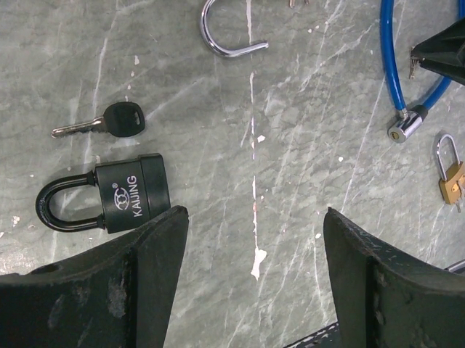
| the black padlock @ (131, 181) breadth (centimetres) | 4.9 |
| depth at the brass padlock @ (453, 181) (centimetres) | 48.8 |
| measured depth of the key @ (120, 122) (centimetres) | 23.8 |
